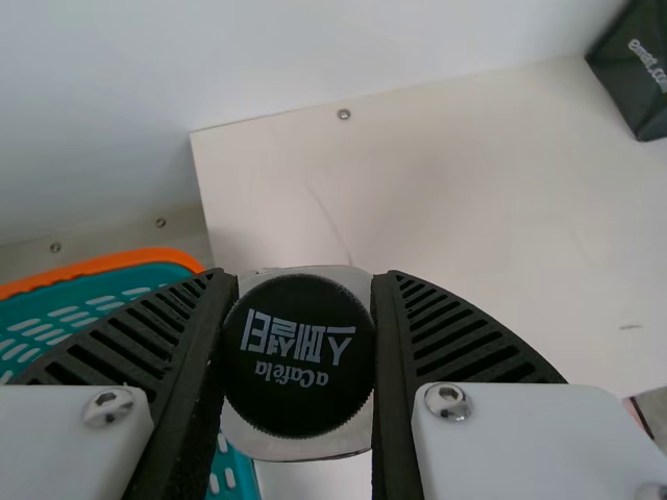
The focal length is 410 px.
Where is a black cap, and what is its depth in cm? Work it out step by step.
Location: (297, 335)
Endpoints: (298, 274), (298, 436)
Apparent span = 436 − 274 = 162 px
Actual span ≈ 3.9 cm
Depth = focal length × actual span / apparent span = 410 × 3.9 / 162 = 9.9 cm
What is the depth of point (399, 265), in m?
0.40
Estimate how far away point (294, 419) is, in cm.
9.6
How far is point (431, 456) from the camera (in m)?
0.06
